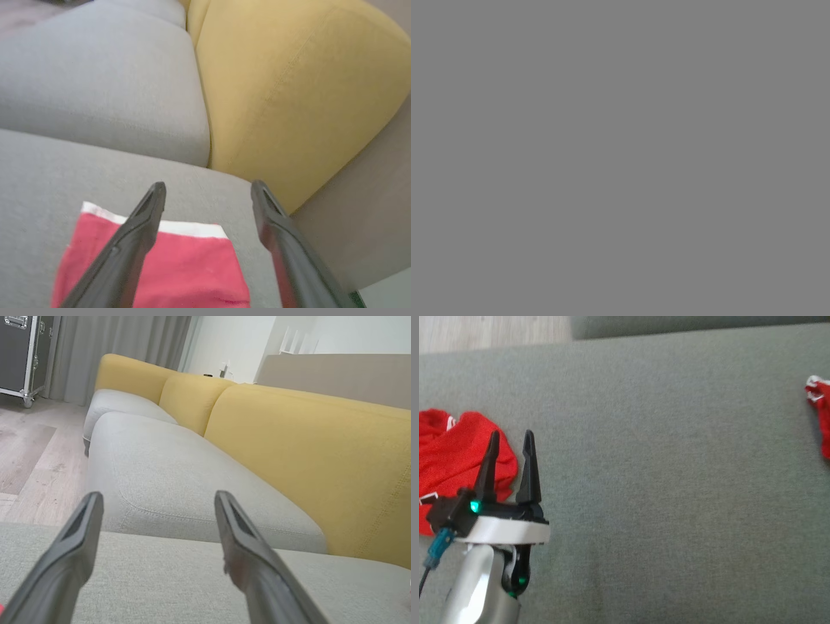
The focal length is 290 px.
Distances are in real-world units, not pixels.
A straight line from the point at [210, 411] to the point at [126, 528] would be 1252 mm long.
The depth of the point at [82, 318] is 2921 mm.
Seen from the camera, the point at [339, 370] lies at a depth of 1329 mm.
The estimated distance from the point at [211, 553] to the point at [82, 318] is 3350 mm.
